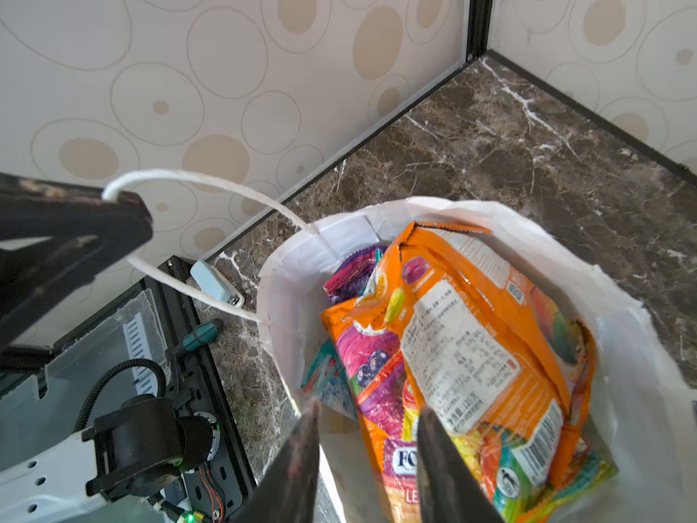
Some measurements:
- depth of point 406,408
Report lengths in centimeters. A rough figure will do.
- 16 centimeters
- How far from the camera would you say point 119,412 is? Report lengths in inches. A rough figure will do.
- 13 inches
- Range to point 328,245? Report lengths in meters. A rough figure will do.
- 0.21 meters
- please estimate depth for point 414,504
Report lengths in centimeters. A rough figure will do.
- 14 centimeters
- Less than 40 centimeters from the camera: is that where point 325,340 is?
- yes
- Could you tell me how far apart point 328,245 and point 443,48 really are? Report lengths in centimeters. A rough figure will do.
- 57 centimeters
